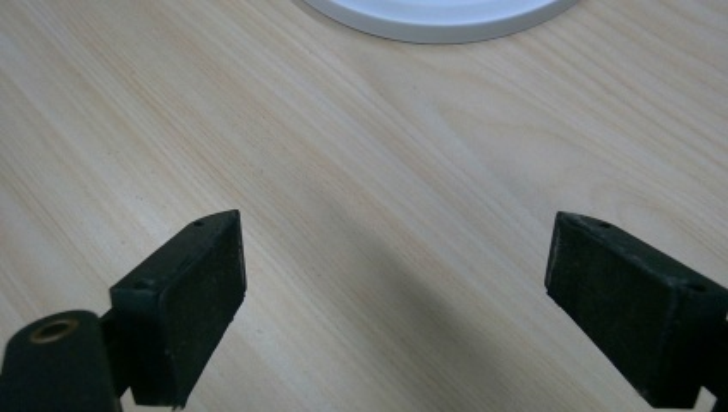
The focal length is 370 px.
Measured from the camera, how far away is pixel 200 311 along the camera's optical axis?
7.4 cm

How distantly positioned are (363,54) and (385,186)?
0.225 feet

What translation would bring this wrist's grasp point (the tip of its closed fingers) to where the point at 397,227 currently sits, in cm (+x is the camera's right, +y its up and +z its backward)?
(0.6, -0.3, -4.8)

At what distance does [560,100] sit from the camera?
170 millimetres

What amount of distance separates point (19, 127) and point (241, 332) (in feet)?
0.51

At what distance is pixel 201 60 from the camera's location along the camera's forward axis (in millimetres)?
187

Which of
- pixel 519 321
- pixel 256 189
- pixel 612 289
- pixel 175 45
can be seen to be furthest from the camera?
pixel 175 45

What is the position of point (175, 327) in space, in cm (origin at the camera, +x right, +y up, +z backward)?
(-3.3, -2.2, -6.6)

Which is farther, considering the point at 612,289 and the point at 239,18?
the point at 239,18

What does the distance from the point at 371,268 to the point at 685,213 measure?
133 millimetres

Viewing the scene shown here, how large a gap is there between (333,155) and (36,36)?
176 millimetres

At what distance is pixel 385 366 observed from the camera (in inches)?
5.81

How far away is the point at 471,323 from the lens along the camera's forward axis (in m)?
0.15

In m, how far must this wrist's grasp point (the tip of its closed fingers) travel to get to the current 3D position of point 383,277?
0.05

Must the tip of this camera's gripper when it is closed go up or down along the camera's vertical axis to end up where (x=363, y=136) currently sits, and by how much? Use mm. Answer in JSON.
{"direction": "up", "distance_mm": 38}

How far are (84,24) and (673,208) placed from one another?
0.979ft

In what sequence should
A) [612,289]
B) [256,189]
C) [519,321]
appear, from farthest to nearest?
1. [256,189]
2. [519,321]
3. [612,289]

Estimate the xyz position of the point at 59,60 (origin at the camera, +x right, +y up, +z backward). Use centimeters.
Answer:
(-15.8, 7.5, -19.3)

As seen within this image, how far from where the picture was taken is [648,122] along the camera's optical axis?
16.5 cm

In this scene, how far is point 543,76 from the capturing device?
0.17 meters

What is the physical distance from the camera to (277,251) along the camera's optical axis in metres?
0.16

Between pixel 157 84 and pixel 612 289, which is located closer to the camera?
pixel 612 289

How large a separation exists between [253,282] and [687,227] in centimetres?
18.3

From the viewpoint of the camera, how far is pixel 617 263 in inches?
2.95

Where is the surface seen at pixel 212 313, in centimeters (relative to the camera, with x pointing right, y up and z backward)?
(-3.2, -2.3, -7.9)

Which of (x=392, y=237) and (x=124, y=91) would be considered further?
(x=124, y=91)

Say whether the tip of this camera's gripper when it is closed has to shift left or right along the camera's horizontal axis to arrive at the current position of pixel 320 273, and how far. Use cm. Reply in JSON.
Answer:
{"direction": "left", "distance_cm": 2.7}
